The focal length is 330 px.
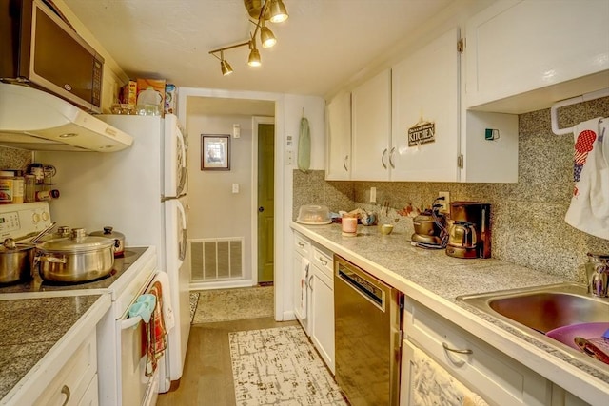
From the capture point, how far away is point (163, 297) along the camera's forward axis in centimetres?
178

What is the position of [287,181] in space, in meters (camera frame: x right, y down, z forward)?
(-0.15, -0.20, 3.02)

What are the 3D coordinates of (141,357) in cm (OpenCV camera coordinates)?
(-76, 72, 152)

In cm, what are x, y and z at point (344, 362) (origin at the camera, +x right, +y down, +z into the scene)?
(23, 91, 187)

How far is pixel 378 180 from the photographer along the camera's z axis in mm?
2121

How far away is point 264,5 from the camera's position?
4.33 feet

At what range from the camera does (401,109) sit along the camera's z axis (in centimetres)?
186

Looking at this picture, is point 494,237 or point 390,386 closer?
point 390,386

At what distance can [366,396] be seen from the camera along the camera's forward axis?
1.58 metres

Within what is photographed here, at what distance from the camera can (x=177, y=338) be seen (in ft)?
6.91

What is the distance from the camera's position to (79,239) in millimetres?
1306

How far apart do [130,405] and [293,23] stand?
1.87 m

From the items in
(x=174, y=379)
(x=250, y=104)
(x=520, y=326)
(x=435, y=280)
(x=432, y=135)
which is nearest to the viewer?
(x=520, y=326)

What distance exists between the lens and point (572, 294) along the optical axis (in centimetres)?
114

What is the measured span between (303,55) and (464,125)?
112 centimetres

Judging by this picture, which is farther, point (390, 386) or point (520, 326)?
point (390, 386)

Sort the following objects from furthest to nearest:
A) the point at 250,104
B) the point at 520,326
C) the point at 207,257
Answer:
the point at 207,257 → the point at 250,104 → the point at 520,326

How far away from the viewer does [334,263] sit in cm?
200

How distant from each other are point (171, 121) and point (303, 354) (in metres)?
1.88

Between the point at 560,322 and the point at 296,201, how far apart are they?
2.18m

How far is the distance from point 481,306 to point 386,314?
1.49 feet

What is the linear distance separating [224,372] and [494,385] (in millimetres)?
1848

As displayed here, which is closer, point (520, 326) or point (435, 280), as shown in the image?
point (520, 326)
